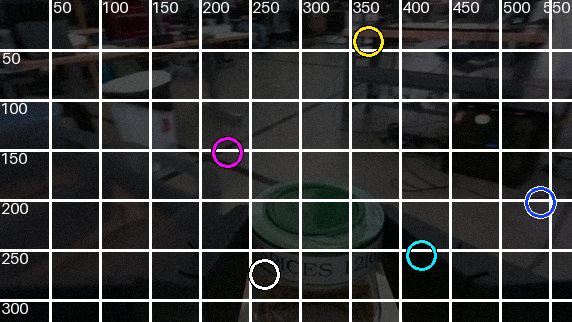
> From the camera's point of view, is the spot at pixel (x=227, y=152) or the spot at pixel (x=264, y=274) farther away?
Probably the spot at pixel (x=227, y=152).
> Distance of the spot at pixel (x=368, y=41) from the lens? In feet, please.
Roughly 8.2 feet.
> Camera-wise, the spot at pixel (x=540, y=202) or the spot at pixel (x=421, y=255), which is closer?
I'd say the spot at pixel (x=421, y=255).
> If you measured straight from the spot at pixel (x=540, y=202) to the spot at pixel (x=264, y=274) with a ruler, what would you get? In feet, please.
Just about 7.0 feet.
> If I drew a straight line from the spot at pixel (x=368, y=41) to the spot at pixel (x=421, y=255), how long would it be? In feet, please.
Best guess: 8.9 feet.
